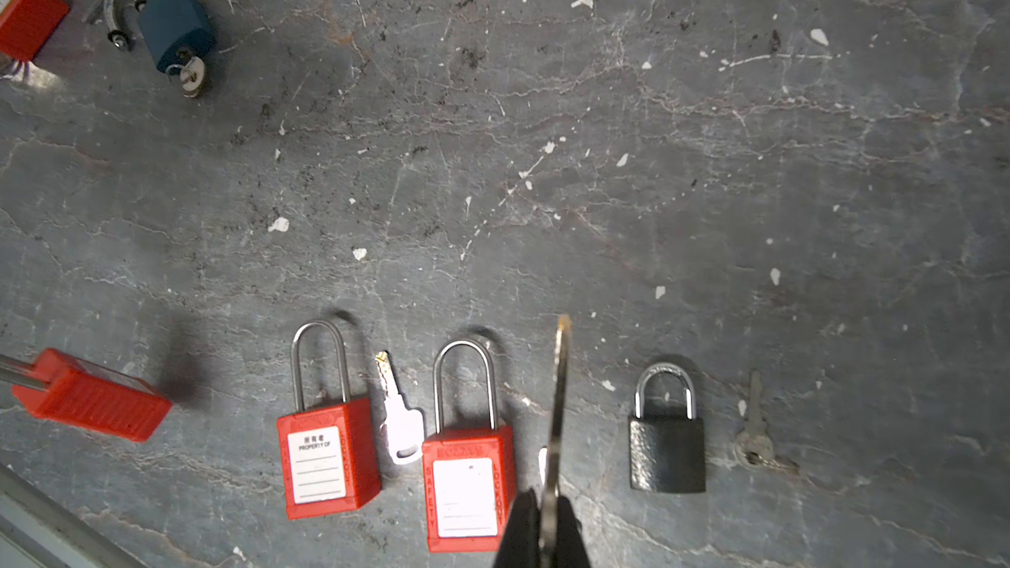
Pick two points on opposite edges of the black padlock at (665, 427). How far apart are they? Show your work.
Actual size ≈ 3.2 cm
Opposite edges: (628, 428), (703, 426)
Apparent size = √((703 - 628)² + (428 - 426)²) = 75 px
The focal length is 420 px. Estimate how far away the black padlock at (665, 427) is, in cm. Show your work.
Distance = focal length × actual size / apparent size = 420 × 3.2 / 75 = 17.9 cm
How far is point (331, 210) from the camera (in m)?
0.228
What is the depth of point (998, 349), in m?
0.171
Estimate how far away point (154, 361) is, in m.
0.240
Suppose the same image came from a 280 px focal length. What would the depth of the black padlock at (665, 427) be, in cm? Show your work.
Distance = focal length × actual size / apparent size = 280 × 3.2 / 75 = 11.9 cm
